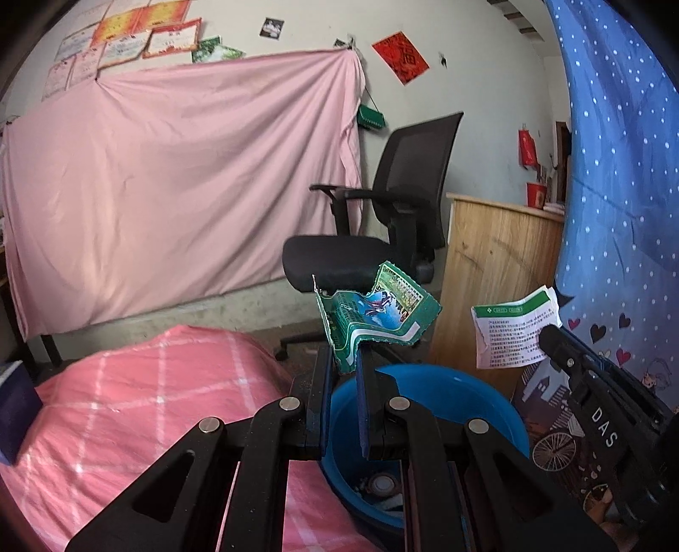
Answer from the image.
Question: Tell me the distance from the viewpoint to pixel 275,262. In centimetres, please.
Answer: 115.4

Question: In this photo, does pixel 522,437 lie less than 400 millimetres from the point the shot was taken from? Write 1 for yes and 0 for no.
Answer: 1

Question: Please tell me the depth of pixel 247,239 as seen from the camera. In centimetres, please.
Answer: 106.1

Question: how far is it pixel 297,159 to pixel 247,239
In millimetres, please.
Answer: 413

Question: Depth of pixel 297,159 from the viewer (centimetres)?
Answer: 103.9

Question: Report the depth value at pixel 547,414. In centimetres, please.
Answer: 27.4

